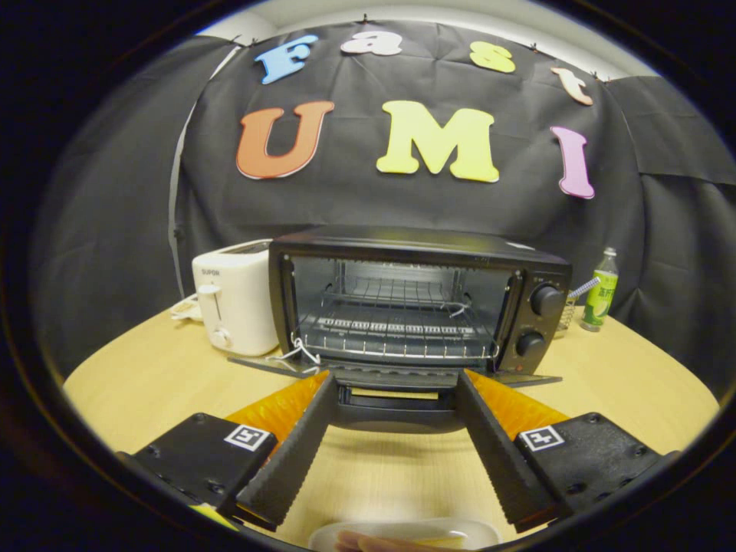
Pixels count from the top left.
Tell me the distance from the viewpoint to the white toaster @ column 234, row 299. No need to be exact. Answer: 290 millimeters
Tell me the distance from the viewpoint to the toaster oven @ column 419, row 299. No need to be exact. Answer: 433 millimeters
Tell me the distance from the viewpoint to the point at column 339, row 136. No need to be exact. Answer: 604 millimeters
